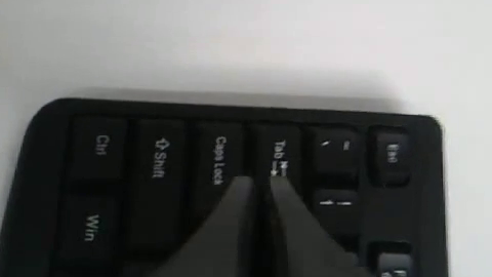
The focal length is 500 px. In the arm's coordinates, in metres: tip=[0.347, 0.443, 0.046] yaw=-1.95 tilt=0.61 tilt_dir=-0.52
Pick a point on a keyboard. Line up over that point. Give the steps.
Keyboard: at (118, 180)
Going straight down, the gripper lands at: (238, 234)
Gap right in the image ≈ -0.040 m
Gap up in the image ≈ 0.016 m
Image right, in the arm's axes = (cos(yaw), sin(yaw)) = (cos(-1.95), sin(-1.95)) = (-0.370, -0.929)
Image up, in the arm's axes = (-sin(yaw), cos(yaw)) = (0.929, -0.370)
Move = gap right · image right + gap up · image up = -0.040 · (-0.370, -0.929) + 0.016 · (0.929, -0.370) = (0.030, 0.031) m
Goal = tip + move = (0.347, 0.443) + (0.030, 0.031) = (0.377, 0.474) m
Length of the move = √(0.030² + 0.031²) = 0.043 m
Lined up before the move (within 0.02 m)? 0.043 ≥ 0.02, so no
